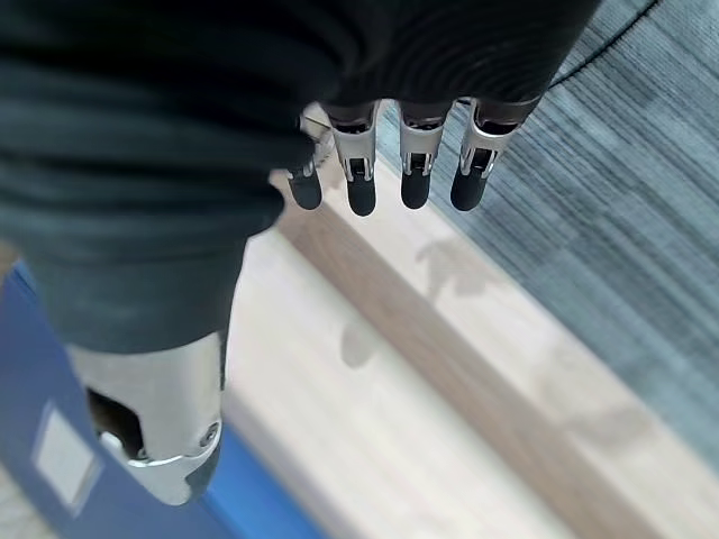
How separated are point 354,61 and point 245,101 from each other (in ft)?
0.085

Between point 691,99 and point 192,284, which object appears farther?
point 691,99

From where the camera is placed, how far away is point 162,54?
43 millimetres

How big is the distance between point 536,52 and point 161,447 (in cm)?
11.0

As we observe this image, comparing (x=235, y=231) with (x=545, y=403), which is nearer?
(x=235, y=231)

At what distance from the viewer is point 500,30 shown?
6.6 cm

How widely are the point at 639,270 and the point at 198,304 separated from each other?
2.160ft

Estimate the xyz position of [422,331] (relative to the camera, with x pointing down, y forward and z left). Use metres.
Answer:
(0.079, 0.611, -0.141)

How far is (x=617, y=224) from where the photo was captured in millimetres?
525

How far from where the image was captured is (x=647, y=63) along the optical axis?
466 millimetres

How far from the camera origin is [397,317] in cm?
62.5

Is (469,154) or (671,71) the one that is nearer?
(469,154)

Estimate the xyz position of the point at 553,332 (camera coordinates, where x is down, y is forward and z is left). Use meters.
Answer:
(0.071, 0.539, -0.320)

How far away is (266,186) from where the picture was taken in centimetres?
6.5

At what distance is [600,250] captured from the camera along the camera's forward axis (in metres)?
0.541

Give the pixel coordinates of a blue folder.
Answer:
(51, 450)

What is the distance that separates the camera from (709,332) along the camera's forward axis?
1.670 feet

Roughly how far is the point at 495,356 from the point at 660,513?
32.6 centimetres
